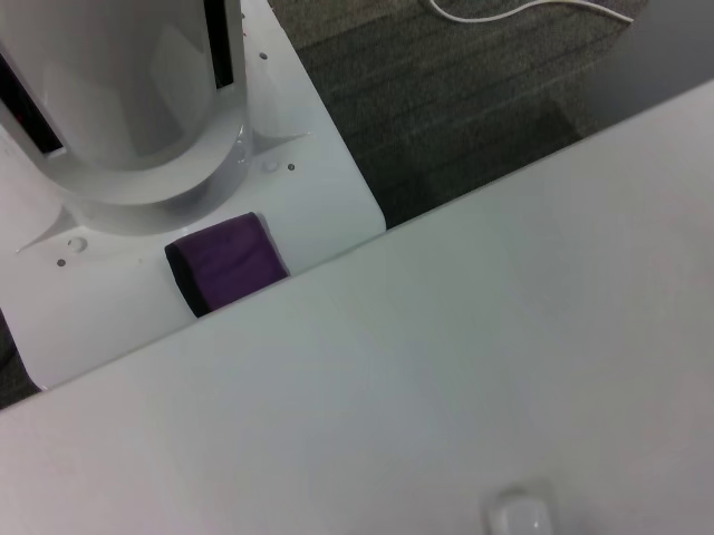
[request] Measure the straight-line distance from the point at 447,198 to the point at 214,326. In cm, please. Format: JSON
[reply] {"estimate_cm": 85}
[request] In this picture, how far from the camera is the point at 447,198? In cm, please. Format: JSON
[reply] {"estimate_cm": 102}
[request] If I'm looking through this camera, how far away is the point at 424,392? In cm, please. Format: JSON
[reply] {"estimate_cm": 20}
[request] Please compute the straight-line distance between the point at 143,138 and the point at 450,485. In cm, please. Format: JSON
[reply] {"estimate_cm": 47}
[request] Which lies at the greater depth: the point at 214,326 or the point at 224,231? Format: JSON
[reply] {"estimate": "point at 224,231"}
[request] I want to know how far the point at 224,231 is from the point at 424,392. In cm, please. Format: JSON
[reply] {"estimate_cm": 53}
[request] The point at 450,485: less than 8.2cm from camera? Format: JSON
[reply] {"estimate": false}
